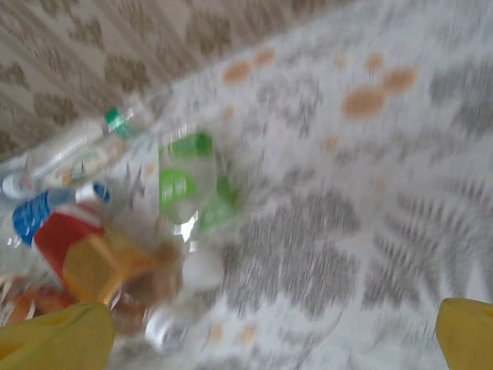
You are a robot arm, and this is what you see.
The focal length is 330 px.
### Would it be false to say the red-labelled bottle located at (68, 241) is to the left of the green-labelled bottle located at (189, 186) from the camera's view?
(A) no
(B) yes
A

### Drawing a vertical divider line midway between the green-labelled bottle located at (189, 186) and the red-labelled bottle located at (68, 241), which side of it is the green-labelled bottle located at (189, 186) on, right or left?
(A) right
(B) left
A

